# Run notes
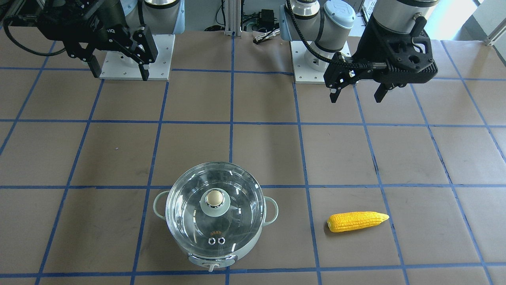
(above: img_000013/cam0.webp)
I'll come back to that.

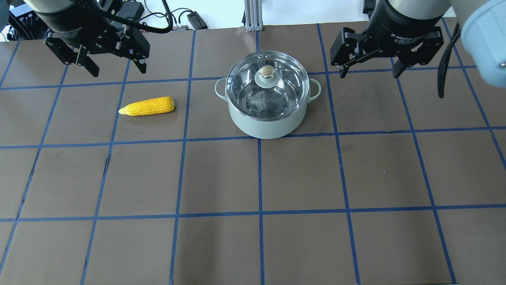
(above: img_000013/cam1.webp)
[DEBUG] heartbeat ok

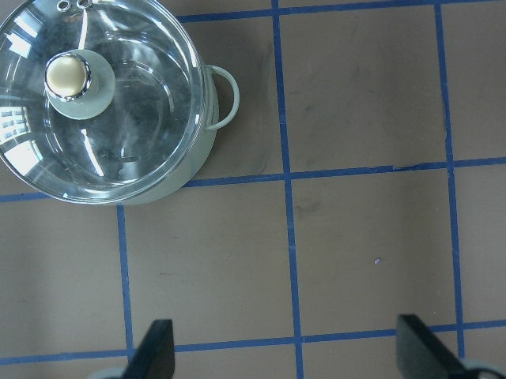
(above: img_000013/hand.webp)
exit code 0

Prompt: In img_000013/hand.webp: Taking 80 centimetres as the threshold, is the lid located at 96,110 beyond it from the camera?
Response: No

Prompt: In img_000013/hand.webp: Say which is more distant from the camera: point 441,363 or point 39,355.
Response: Point 39,355

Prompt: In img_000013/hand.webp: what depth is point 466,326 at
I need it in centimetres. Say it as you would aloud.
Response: Fifty-three centimetres

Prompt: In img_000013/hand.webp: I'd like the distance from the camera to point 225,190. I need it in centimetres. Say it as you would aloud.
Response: Fifty-two centimetres

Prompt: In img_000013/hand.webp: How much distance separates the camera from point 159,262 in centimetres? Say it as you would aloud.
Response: Fifty-three centimetres

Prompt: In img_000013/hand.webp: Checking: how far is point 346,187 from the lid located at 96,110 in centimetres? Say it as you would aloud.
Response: Thirty-four centimetres

